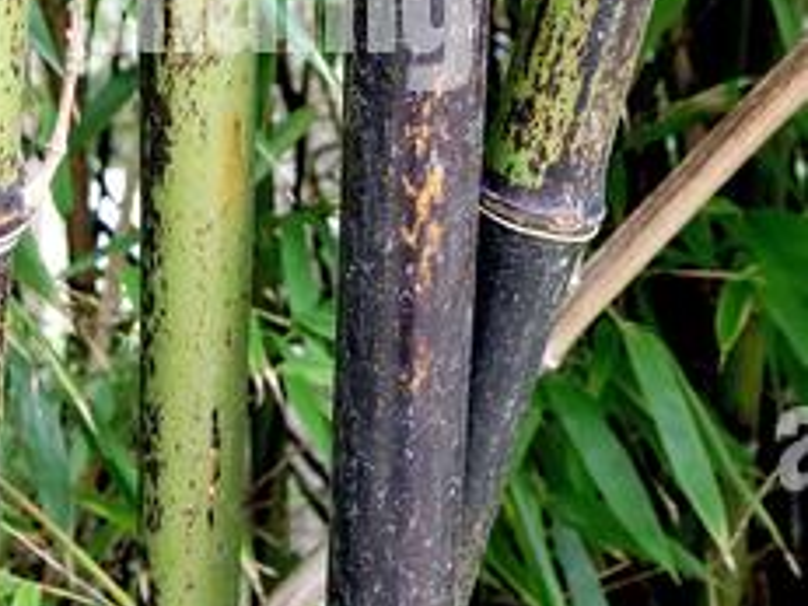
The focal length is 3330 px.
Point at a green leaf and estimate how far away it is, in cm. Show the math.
Position in the image: (676, 429)
Edge pixels: (634, 327), (725, 551)
Size in pixels = √((725 − 634)² + (551 − 327)²) = 242 px
Real size ≈ 7.0 cm
Depth = focal length × real size / size in pixels = 3330 × 7.0 / 242 = 96.3 cm
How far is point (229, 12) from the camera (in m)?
0.72
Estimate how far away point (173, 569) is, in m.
0.75
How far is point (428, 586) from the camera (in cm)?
73.0
